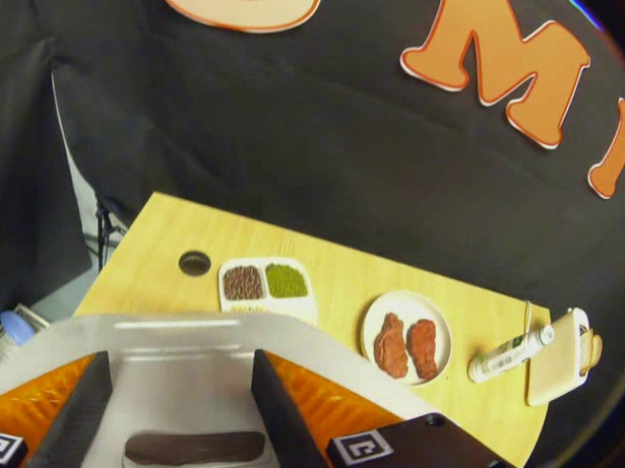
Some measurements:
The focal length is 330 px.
- viewer distance to point <222, 243>: 0.569 metres.
- distance camera to point <85, 202>: 0.878 metres.
- estimated depth of point <272, 110>: 0.553 metres.
- point <299, 464> range from camera: 0.082 metres.
